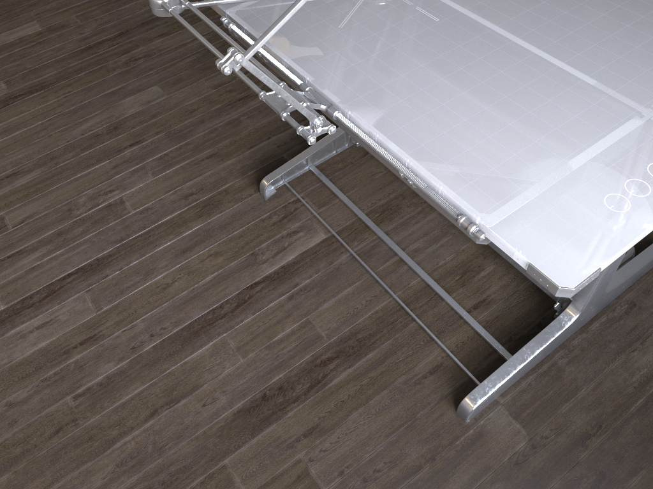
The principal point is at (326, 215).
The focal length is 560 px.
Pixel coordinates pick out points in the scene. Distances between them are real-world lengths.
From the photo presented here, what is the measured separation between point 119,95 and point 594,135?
2118 mm

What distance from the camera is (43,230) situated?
6.81 feet

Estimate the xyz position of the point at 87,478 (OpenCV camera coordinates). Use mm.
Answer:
(-637, 702, 1502)

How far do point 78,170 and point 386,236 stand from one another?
128 cm

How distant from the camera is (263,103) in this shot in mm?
2440

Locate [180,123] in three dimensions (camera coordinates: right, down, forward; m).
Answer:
(-0.62, -0.39, 2.40)

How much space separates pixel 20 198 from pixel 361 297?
4.59 ft

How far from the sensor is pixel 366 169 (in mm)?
2144

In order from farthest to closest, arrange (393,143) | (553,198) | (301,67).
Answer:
1. (301,67)
2. (393,143)
3. (553,198)

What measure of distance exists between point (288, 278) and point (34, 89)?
1.68 metres

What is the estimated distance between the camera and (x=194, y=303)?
1823 millimetres

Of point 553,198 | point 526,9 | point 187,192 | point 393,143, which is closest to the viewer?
point 553,198

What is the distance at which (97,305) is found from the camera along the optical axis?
1848mm

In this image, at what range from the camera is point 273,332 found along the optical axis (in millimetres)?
1730

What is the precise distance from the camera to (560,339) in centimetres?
159

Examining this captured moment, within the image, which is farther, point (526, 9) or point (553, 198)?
point (526, 9)

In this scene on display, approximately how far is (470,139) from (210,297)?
3.54ft

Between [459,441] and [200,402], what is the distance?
0.72 meters

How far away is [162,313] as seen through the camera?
1.81 m

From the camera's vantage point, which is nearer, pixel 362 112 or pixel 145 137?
pixel 362 112

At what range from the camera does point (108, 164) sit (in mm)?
2275

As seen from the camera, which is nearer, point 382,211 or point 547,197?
point 547,197

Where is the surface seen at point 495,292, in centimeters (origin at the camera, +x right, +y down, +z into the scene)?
(53, 24, 176)
